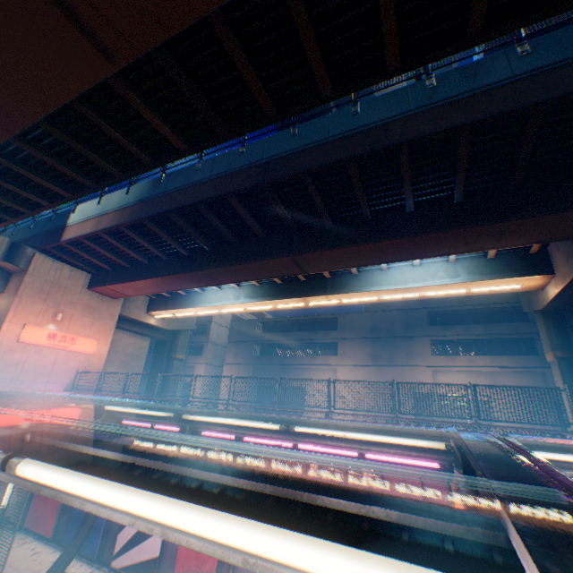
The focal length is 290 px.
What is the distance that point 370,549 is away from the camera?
3.18 ft

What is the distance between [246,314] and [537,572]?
50.7m

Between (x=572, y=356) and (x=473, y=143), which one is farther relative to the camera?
(x=572, y=356)

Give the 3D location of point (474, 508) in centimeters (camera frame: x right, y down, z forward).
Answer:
(140, 166, 214)

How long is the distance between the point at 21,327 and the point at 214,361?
26.6m

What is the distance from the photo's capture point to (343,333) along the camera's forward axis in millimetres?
33344

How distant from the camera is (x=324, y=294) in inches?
723

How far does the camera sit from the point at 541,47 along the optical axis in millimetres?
8375

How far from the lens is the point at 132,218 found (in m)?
14.8

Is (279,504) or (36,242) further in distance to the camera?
(36,242)

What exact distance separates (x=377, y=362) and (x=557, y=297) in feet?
60.8

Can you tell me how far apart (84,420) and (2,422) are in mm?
4722

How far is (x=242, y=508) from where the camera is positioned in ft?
3.91

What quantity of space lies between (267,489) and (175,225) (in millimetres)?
15624

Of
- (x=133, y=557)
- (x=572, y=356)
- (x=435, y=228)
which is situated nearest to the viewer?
(x=435, y=228)

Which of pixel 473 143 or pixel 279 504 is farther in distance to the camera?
pixel 473 143

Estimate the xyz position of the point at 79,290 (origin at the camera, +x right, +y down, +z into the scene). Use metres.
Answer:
(-14.46, 0.28, 19.98)

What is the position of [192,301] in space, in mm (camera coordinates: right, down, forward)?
(-7572, 1196, 23188)

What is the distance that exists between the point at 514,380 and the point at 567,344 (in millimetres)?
11642

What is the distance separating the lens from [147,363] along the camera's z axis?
4453 cm

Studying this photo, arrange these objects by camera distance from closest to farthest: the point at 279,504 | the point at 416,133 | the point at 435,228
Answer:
the point at 279,504 < the point at 416,133 < the point at 435,228

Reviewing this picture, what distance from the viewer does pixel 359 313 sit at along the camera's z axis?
33406mm

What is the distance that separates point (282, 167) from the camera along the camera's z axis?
37.0 feet
